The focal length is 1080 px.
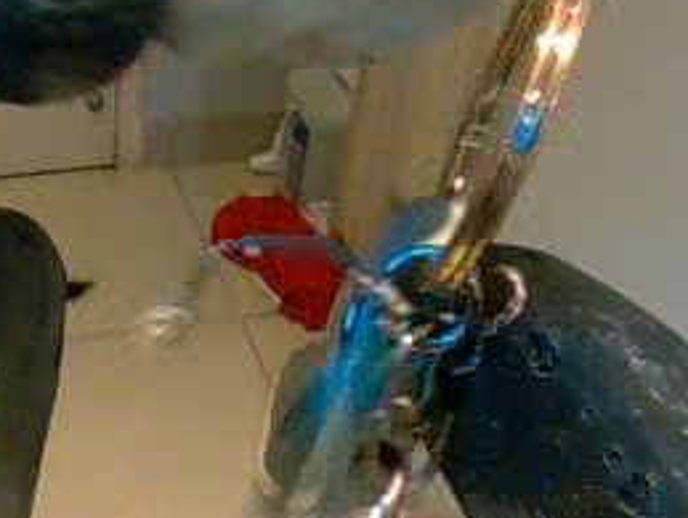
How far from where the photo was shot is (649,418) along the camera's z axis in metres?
0.073

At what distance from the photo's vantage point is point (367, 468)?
0.298 feet

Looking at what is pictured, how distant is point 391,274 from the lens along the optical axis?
0.085m

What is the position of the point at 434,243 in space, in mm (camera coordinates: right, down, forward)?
(7, -1, 84)

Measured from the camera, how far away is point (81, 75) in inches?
2.27

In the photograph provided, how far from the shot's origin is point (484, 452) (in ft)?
0.283

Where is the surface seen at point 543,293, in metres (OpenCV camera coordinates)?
(0.014, 0.002, 0.084)

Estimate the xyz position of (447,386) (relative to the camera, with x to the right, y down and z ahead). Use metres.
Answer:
(0.008, 0.010, 0.087)

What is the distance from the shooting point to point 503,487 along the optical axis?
84 mm

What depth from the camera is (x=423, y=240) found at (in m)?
0.085

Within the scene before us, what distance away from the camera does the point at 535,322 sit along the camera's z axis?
8.2cm

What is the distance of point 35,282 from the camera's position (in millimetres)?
86
